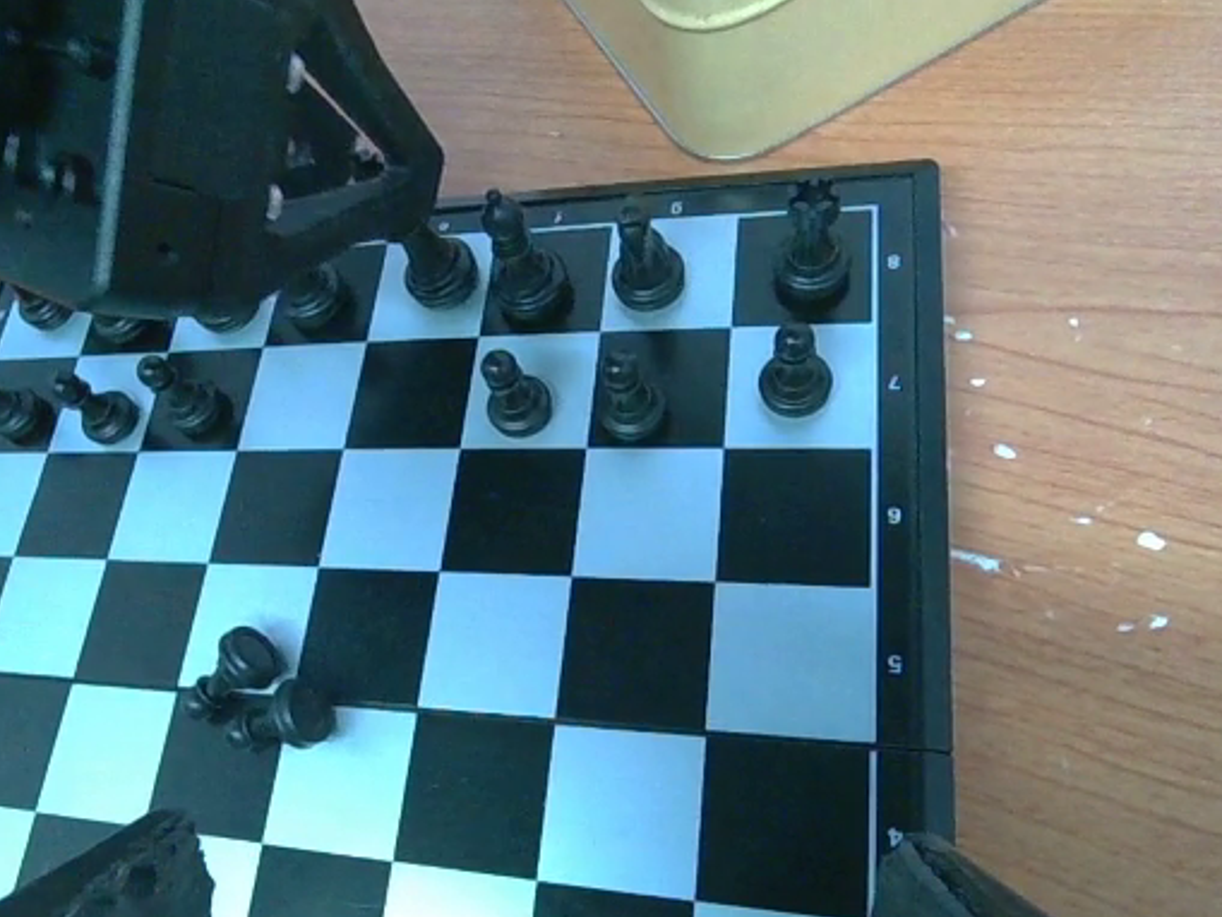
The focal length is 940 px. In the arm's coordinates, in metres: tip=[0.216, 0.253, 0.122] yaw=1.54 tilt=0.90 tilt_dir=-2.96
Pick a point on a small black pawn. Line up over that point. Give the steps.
Small black pawn: at (795, 375)
Where the gripper would land: (685, 896)
Offset right in the picture ≈ 0.032 m
Offset up in the picture ≈ 0.104 m
Picture right, in the arm's axes = (cos(yaw), sin(yaw)) = (cos(1.54), sin(1.54)) = (0.031, 1.000)
Picture up, in the arm's axes = (-sin(yaw), cos(yaw)) = (-1.000, 0.031)
Move = offset right × picture right + offset up × picture up = 0.032 × (0.031, 1.000) + 0.104 × (-1.000, 0.031) = (-0.103, 0.035) m
Target = tip + move = (0.216, 0.253) + (-0.103, 0.035) = (0.113, 0.288) m
Length of the move = √((-0.103)² + 0.035²) = 0.109 m
Lined up before the move (within 0.02 m)? 0.109 ≥ 0.02, so no
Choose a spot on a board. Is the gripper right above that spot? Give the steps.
Board: at (637, 680)
Where the gripper would land: (685, 896)
Offset right in the picture ≈ -0.008 m
Offset up in the picture ≈ 0.043 m
Picture right, in the arm's axes = (cos(yaw), sin(yaw)) = (cos(1.54), sin(1.54)) = (0.031, 1.000)
Picture up, in the arm's axes = (-sin(yaw), cos(yaw)) = (-1.000, 0.031)
Move = offset right × picture right + offset up × picture up = -0.008 × (0.031, 1.000) + 0.043 × (-1.000, 0.031) = (-0.043, -0.007) m
Target = tip + move = (0.216, 0.253) + (-0.043, -0.007) = (0.173, 0.246) m
Length of the move = √((-0.043)² + (-0.007)²) = 0.044 m
Lined up (within 0.02 m)? 0.044 ≥ 0.02, so no
